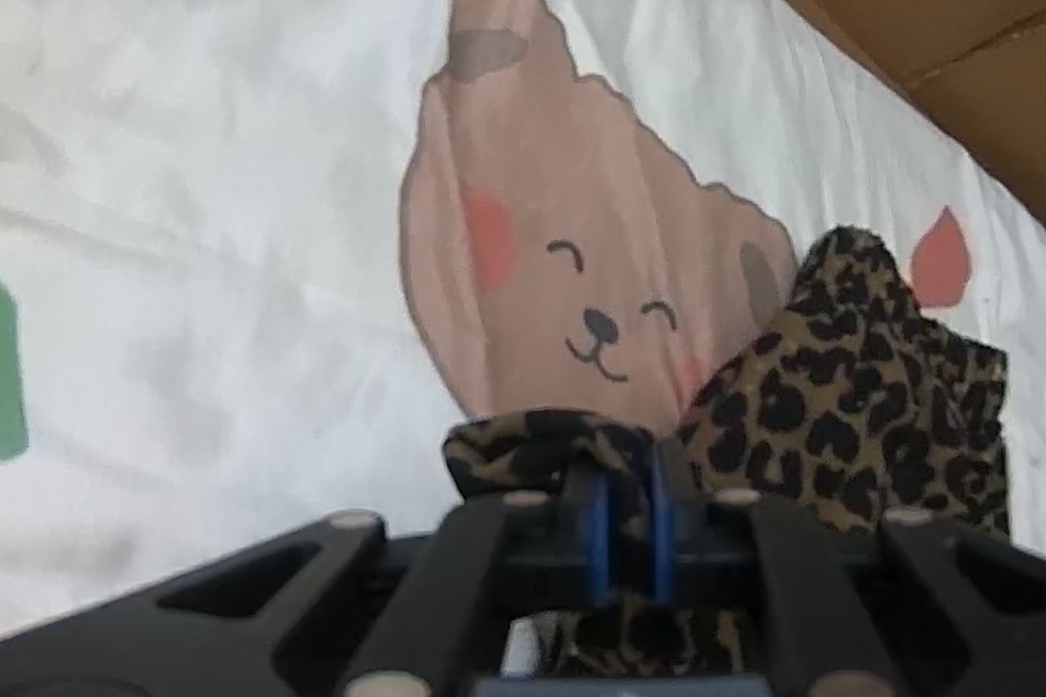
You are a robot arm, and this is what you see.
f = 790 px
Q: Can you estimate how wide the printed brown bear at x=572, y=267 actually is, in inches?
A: 5.2 inches
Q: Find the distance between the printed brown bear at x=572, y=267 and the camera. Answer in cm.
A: 26.4 centimeters
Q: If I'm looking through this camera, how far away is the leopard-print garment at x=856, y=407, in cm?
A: 27.9 centimeters
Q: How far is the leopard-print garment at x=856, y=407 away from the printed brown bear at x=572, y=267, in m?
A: 0.115 meters
